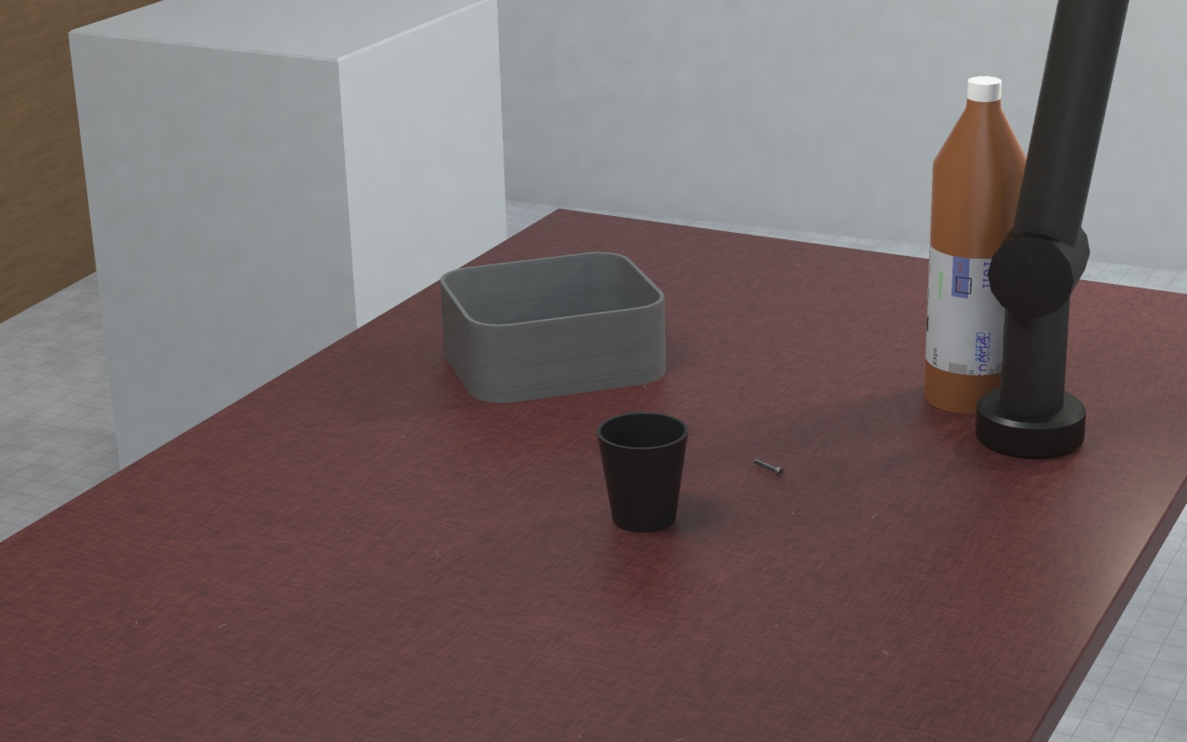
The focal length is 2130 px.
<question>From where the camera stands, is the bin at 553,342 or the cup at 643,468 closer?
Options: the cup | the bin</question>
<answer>the cup</answer>
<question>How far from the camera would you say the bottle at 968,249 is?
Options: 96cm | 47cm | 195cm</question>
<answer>195cm</answer>
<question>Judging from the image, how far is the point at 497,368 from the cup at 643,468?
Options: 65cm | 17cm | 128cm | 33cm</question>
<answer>33cm</answer>
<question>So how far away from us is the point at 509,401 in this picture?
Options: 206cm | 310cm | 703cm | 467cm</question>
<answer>206cm</answer>
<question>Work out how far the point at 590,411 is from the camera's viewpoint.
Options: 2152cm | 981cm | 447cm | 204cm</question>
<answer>204cm</answer>
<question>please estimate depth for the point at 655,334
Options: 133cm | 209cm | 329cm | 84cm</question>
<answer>209cm</answer>
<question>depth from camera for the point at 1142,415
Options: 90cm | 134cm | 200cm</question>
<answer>200cm</answer>
